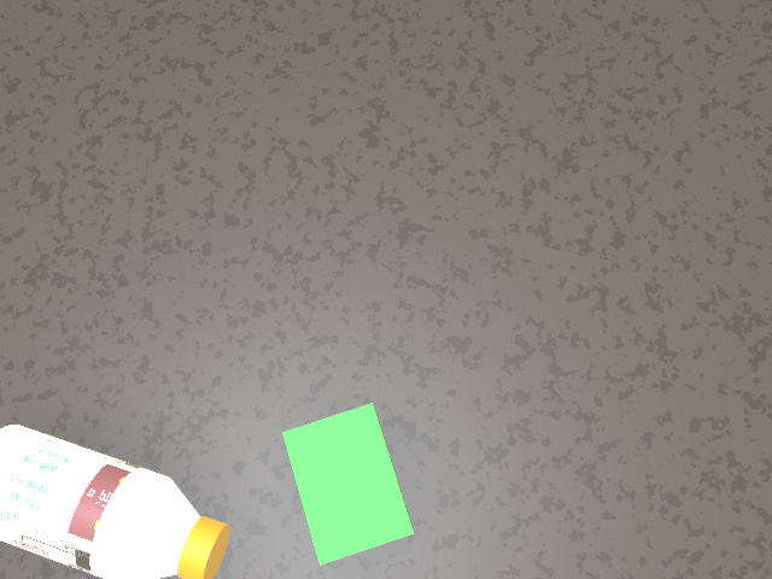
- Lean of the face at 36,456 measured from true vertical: 51°
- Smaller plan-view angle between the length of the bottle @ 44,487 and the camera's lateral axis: 18°
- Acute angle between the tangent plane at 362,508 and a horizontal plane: 0°
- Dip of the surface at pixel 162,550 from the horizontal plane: 33°
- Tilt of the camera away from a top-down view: 17°
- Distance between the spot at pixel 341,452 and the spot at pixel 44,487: 140 mm
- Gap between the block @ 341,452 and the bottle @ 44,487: 38 mm
